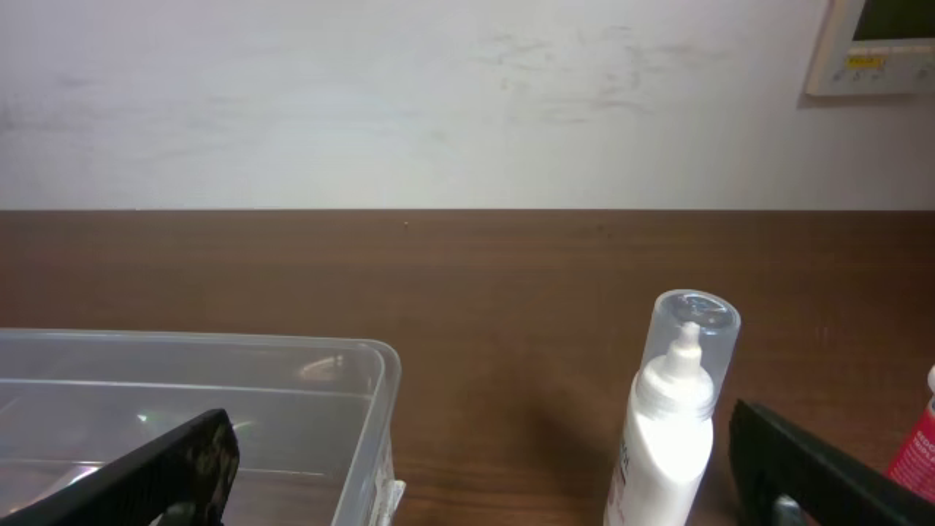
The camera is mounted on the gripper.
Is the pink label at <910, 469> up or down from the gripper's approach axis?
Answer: down
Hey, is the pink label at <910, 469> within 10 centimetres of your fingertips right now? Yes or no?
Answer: no
